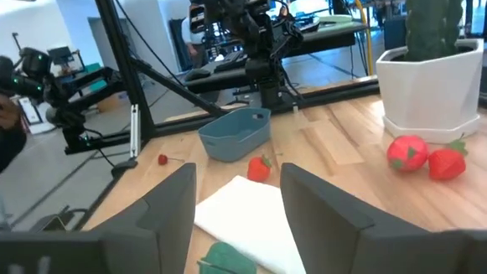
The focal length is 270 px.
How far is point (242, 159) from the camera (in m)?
0.534
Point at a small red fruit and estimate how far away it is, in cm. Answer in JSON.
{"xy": [258, 172], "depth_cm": 44.3}
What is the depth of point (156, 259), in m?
0.056
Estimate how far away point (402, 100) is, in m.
0.437
